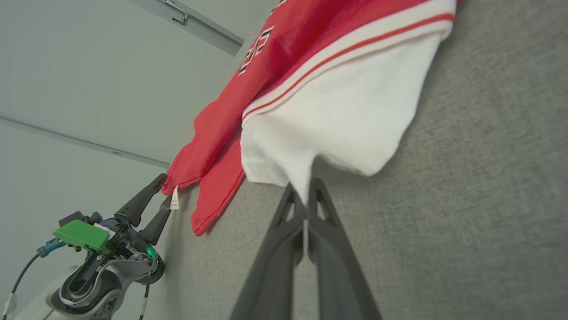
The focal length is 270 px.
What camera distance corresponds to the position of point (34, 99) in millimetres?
989

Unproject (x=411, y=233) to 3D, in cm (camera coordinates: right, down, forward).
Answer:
(5.0, 2.9, 10.2)

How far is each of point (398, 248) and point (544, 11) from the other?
95mm

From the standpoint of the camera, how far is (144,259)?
0.327 m

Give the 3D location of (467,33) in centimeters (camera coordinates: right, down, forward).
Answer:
(7.0, -4.8, 9.8)

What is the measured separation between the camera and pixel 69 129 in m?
1.170

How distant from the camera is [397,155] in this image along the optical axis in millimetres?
112

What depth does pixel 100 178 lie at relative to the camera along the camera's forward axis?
1247 millimetres

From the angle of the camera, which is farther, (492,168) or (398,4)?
(398,4)

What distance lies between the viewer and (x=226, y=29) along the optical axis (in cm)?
71.3

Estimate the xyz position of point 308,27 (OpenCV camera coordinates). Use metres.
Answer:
(0.014, -0.074, 0.150)

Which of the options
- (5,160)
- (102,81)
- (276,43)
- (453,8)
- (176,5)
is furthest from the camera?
(5,160)

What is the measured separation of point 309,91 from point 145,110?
1035mm

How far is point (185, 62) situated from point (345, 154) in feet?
2.666

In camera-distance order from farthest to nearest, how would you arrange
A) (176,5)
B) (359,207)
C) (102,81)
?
(102,81) > (176,5) > (359,207)

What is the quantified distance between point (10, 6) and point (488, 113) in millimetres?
1021

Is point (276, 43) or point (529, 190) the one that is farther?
point (276, 43)

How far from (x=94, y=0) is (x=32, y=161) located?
0.855 m

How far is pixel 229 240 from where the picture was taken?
234 millimetres

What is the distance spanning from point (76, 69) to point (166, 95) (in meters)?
0.268

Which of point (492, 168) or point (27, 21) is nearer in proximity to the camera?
point (492, 168)

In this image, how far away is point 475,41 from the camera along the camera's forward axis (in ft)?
0.312

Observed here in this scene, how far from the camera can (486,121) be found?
87 millimetres
